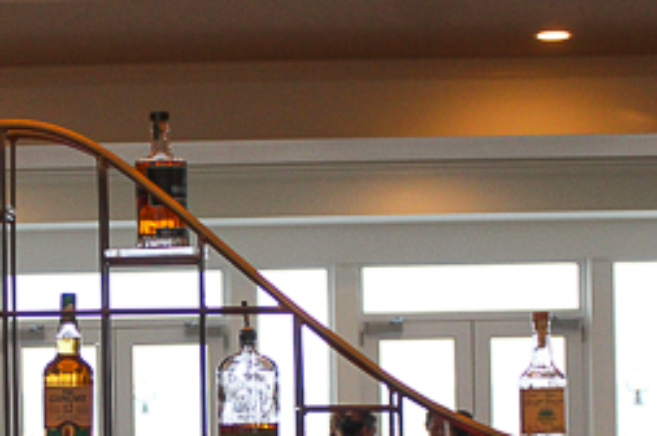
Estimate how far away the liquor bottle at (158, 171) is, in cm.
256.1
